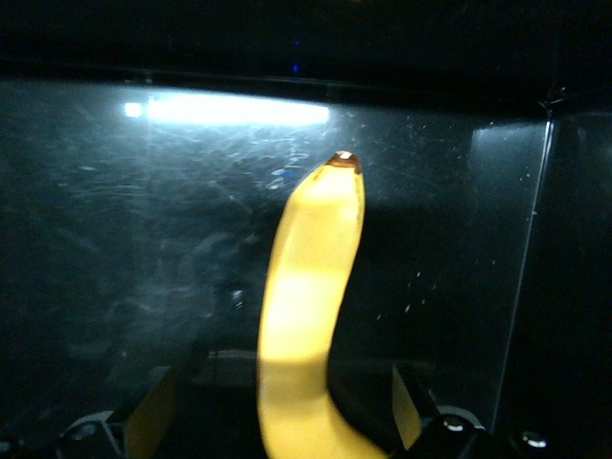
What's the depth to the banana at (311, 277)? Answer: 15.8 cm
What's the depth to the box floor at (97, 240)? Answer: 18.6 cm
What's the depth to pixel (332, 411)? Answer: 18.0 cm
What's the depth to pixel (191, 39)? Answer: 14.5 cm
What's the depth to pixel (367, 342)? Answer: 20.4 cm
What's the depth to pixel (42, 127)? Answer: 17.4 cm
